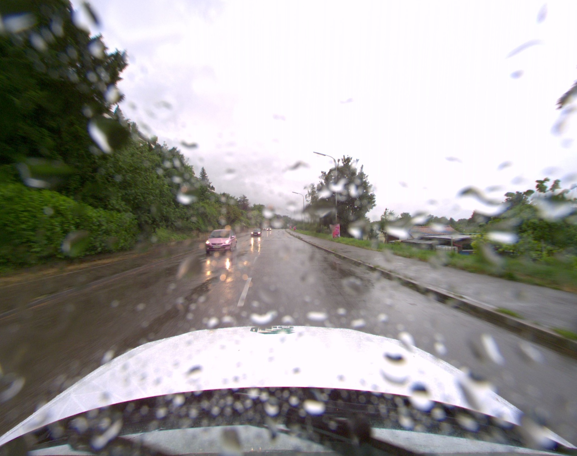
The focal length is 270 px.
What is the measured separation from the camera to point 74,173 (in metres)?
10.8

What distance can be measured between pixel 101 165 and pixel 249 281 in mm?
9857

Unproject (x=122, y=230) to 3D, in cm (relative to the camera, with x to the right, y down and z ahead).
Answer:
(-877, 15, 1343)

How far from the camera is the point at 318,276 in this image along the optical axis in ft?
27.6

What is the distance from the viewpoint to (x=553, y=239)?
17.5m

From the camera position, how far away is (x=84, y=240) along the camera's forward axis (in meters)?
10.7

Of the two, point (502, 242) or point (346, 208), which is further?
point (346, 208)

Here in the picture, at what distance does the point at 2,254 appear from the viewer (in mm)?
7670

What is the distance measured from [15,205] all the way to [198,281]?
639cm

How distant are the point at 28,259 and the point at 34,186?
2541 mm

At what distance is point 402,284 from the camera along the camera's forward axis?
763 cm

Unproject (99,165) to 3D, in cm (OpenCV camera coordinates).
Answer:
(-901, -296, 1196)

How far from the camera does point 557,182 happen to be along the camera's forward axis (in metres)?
16.5

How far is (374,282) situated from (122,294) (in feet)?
40.1

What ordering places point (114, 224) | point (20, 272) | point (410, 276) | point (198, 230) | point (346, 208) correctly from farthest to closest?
1. point (346, 208)
2. point (198, 230)
3. point (114, 224)
4. point (20, 272)
5. point (410, 276)

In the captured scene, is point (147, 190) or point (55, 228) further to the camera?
point (147, 190)

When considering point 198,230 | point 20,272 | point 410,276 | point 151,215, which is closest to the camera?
point 410,276

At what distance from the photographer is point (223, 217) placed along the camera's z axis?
136 ft

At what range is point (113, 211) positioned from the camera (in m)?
12.8

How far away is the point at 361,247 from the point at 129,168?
15430 millimetres

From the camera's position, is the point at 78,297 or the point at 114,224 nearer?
the point at 78,297

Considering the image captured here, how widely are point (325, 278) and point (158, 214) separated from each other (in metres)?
12.2

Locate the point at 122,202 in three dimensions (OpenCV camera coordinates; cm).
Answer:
(-884, -133, 1352)
